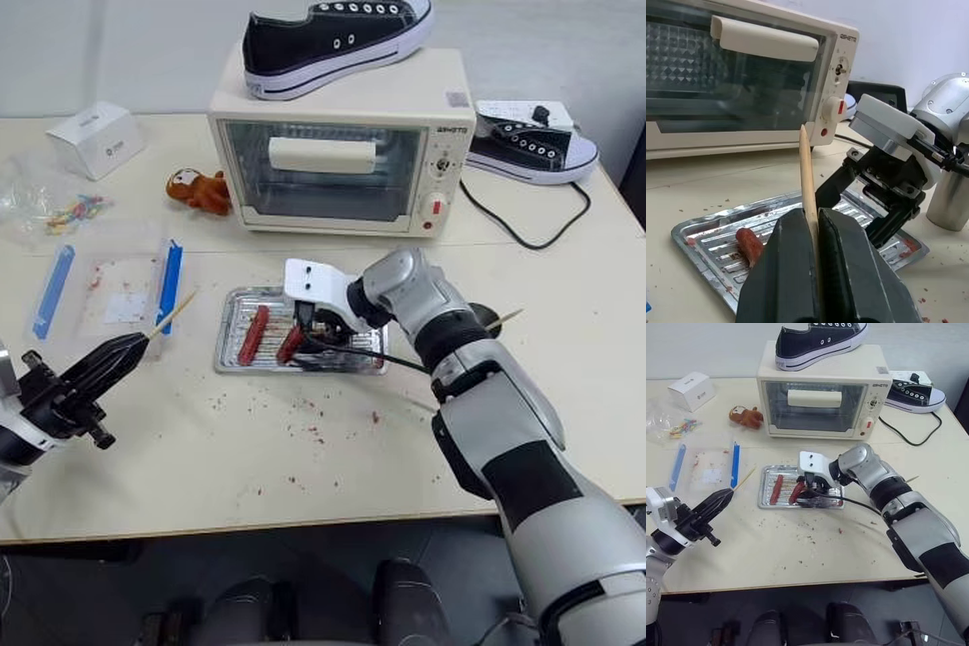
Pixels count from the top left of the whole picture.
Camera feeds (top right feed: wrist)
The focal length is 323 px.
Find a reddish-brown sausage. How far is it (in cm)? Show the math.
Position in the image: (748, 243)
Opposite edges: (740, 252), (759, 239)
Size in the image = √((759 - 740)² + (252 - 239)²) = 23 px
Physical size ≈ 2.0 cm
Depth = focal length × physical size / size in the image = 323 × 2.0 / 23 = 28.1 cm
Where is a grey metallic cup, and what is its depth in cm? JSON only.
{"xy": [956, 192], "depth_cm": 38.1}
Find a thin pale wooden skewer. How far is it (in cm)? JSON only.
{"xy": [807, 178], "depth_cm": 12.6}
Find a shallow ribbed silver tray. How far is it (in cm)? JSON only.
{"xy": [711, 242], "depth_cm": 28.3}
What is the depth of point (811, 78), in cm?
45.4
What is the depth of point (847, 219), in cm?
8.5
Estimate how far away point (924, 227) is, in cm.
39.7
